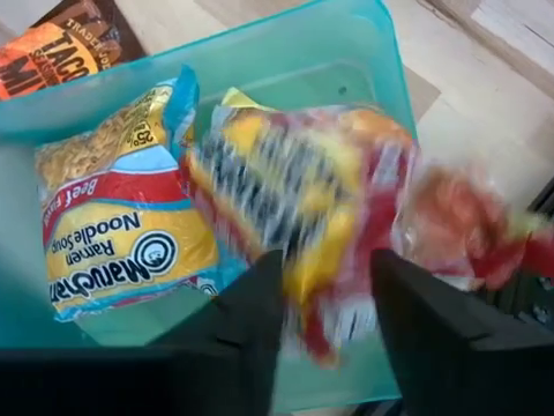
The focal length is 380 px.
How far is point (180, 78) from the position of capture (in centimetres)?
20.5

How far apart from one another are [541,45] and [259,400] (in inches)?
9.69

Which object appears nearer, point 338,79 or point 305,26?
point 305,26

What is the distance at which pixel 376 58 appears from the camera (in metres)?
0.212

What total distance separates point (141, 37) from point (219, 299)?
9.61 inches

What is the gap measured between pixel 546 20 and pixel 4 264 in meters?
0.355

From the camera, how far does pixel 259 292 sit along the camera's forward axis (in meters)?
0.079

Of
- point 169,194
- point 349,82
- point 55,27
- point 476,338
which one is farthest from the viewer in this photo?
point 55,27

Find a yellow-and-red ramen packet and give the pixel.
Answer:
[115, 231]

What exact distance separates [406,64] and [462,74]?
0.112ft

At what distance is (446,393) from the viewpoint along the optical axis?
70 mm

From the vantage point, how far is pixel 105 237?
198mm

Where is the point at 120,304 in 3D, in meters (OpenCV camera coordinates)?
(-0.082, 0.051, 0.204)

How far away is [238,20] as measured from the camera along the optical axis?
0.252m

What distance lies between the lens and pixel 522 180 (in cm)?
21.6

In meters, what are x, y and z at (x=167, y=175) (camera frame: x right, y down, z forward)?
(-0.055, -0.017, 0.195)

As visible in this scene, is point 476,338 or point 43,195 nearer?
point 476,338

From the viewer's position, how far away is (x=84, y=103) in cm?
22.1
